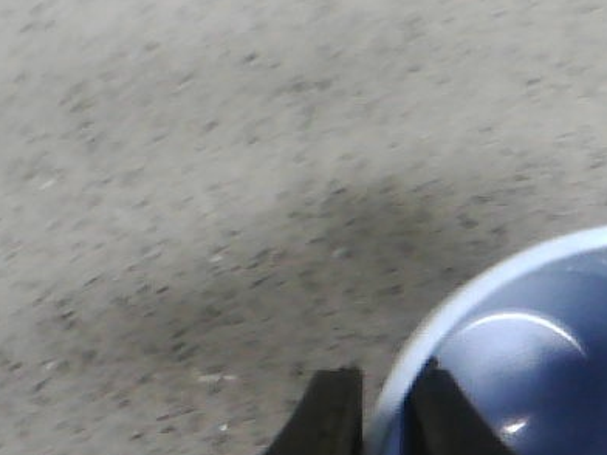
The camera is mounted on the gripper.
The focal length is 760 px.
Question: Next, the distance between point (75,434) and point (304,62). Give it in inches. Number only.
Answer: 5.2

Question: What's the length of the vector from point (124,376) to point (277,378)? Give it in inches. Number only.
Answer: 1.7

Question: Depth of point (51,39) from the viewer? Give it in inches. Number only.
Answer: 9.7

